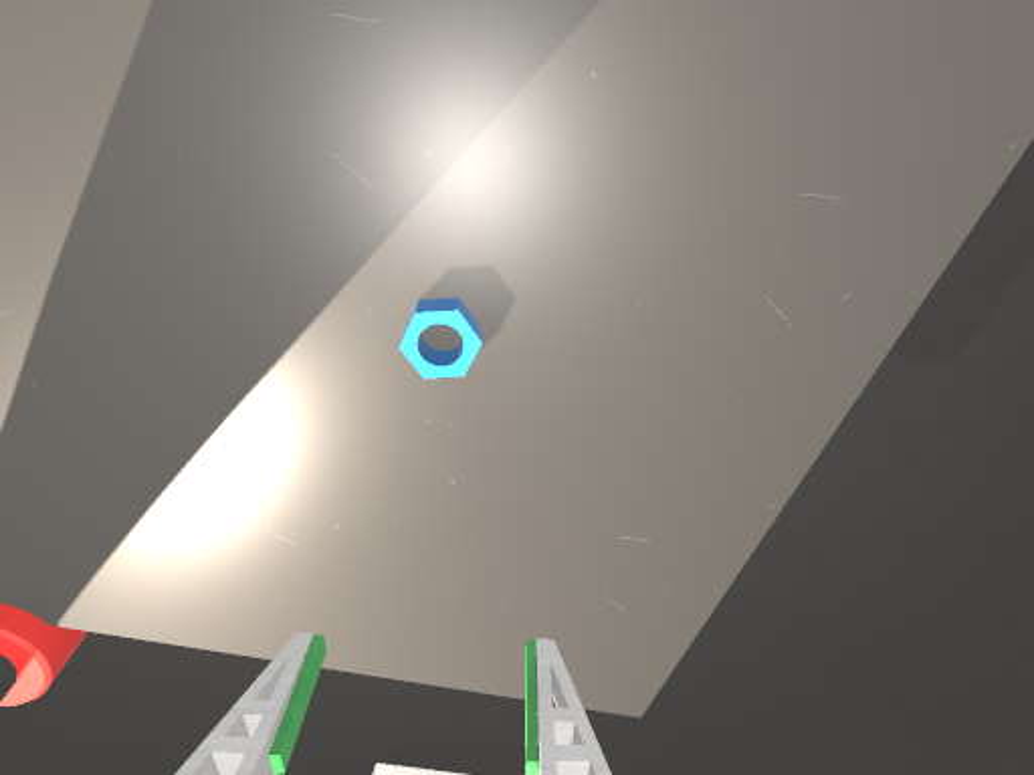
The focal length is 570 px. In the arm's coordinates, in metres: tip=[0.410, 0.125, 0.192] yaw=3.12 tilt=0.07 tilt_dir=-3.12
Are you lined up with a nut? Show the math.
Nut: pixel (431, 356)
Spot straight below the gripper: (456, 322)
Gap right in the image ~ -0.015 m
Gap up in the image ~ -0.015 m
Image right, in the arm's axes = (cos(yaw), sin(yaw)) = (cos(3.12), sin(3.12)) = (-1.000, 0.022)
Image up, in the arm's axes = (-sin(yaw), cos(yaw)) = (-0.022, -1.000)
Move = gap right * image right + gap up * image up = -0.015 * (-1.000, 0.022) + (-0.015) * (-0.022, -1.000) = (0.015, 0.015) m
Target = tip + move = (0.410, 0.125) + (0.015, 0.015) = (0.425, 0.140) m
Distance to move = sqrt(0.015**2 + 0.015**2) = 0.021 m
Lined up (within 0.02 m)? 0.021 >= 0.02, so no
